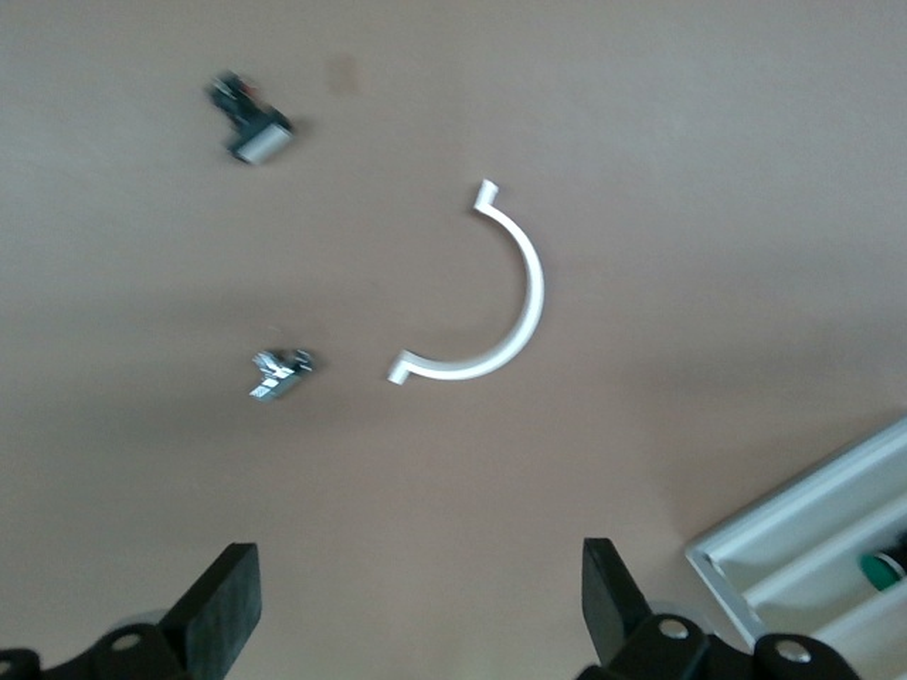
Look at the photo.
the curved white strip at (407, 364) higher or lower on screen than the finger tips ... higher
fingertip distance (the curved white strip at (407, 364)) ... 13 inches
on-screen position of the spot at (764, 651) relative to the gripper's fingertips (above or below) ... below
